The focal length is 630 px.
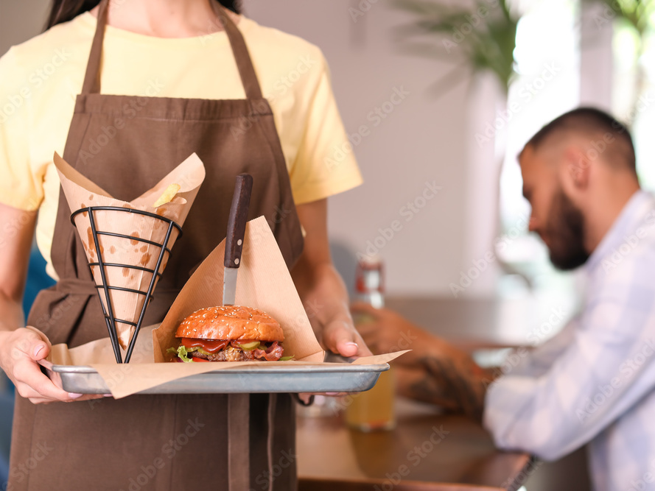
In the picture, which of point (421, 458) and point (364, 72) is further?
point (364, 72)

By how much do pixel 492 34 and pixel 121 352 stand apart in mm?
2929

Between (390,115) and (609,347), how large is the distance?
8.80 ft

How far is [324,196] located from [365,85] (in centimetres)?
296

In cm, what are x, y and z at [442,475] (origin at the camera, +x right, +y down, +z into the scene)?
(20, 40, 111)

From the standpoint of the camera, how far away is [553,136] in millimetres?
1658

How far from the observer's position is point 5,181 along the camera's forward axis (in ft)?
2.88

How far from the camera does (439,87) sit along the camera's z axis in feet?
12.6

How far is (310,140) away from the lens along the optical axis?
1020 mm

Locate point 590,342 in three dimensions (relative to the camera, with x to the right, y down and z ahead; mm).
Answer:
(570, 211, 1378)

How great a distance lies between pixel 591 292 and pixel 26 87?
4.05 feet

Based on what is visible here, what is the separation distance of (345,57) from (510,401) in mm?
2880

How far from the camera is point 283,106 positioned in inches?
37.5

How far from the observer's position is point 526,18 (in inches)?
150

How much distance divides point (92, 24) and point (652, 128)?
139 inches

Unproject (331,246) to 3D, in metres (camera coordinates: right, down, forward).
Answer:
(0.02, 0.01, 3.67)

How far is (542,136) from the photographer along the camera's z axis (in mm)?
1682

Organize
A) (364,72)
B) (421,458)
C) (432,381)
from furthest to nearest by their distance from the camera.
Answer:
(364,72)
(432,381)
(421,458)

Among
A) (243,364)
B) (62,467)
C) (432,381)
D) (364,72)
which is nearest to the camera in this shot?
(243,364)

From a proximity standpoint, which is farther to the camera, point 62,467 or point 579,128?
point 579,128

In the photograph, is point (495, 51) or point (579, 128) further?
point (495, 51)

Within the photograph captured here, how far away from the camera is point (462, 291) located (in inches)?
157

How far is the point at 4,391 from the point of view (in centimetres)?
189
